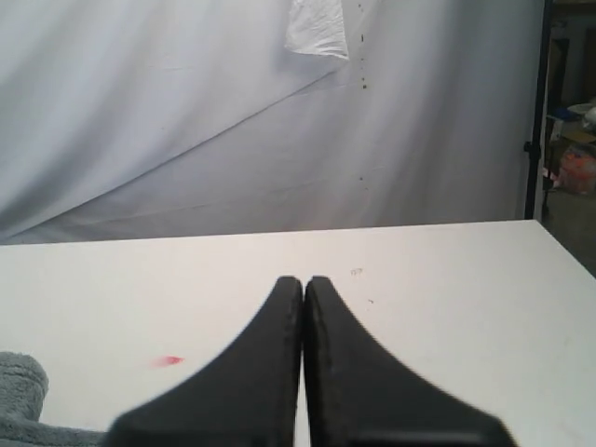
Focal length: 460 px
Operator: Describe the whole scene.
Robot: A mostly bare white table stands in front of a pale grey sheet hung as a backdrop, with a small red mark on its surface and a grey cloth at the lower left. A black gripper points into the view from the bottom, and a dark pole with some blurry clutter can be seen at the right.
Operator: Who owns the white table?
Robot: I can't tell from the photo who owns the table.
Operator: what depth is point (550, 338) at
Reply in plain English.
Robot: Looks like 45.6 cm.
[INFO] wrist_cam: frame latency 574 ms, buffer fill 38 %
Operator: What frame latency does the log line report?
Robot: The log line reports a frame latency of 574 ms.
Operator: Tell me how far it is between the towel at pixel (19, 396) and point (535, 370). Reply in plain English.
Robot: roughly 42.3 cm
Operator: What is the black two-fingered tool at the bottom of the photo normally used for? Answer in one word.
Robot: Gripping
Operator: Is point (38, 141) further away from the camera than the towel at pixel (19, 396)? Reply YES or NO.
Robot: YES
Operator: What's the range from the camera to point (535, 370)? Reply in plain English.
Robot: Somewhere near 41.9 cm.
